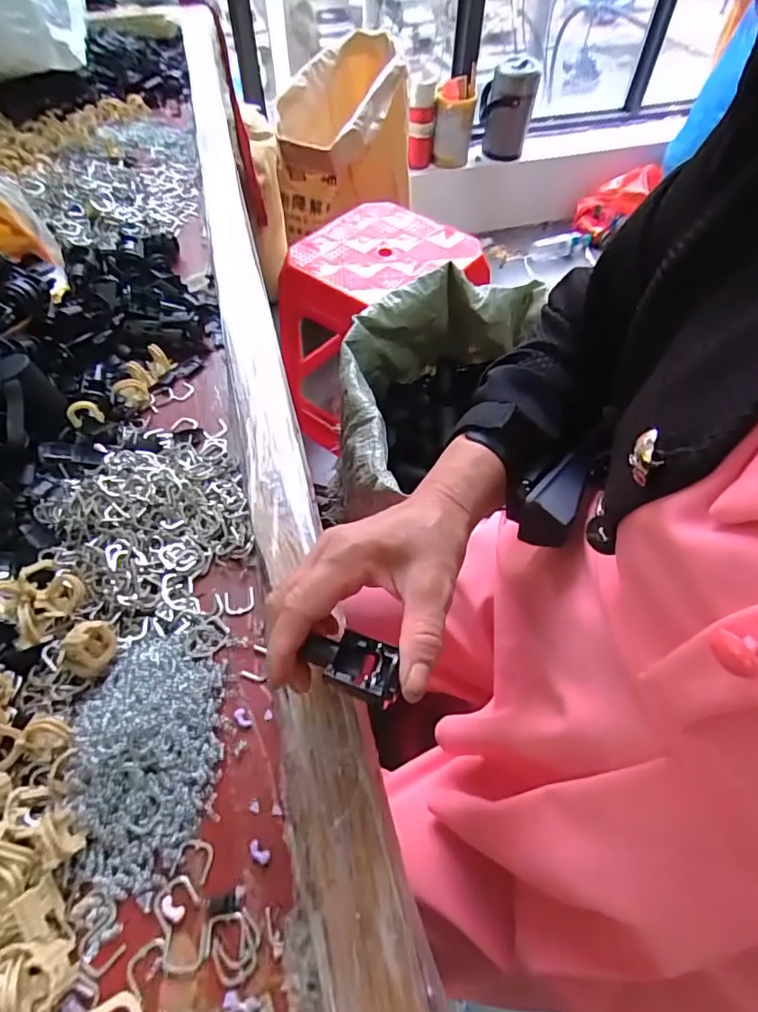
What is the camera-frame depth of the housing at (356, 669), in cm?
24.1
